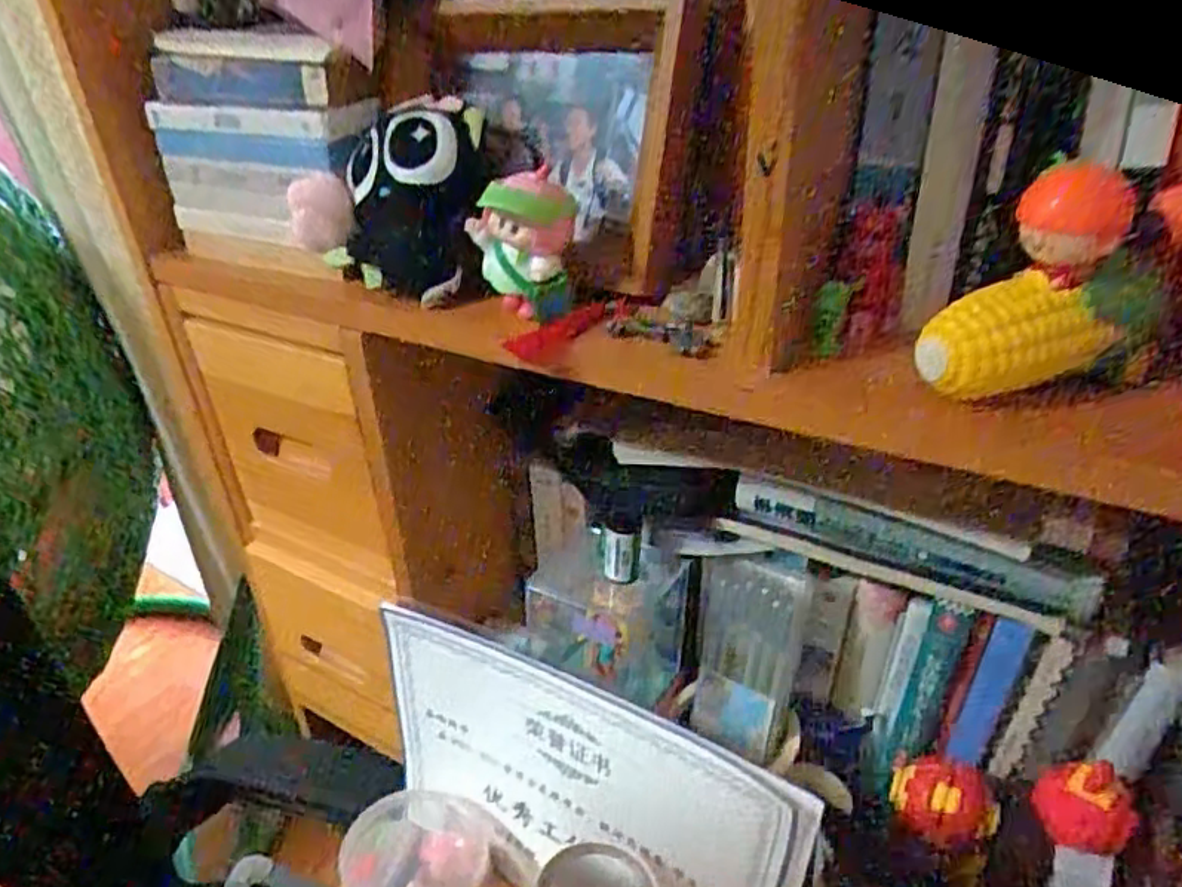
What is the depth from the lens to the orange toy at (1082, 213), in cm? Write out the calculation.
Edge pixels: (1014, 210), (1136, 210)
True span across the view ≈ 4.4 cm
Span in the image = 1136 − 1014 = 122 px
Focal length ≈ 860 px
Depth = focal length × true span / span in the image = 860 × 4.4 / 122 = 31.0 cm
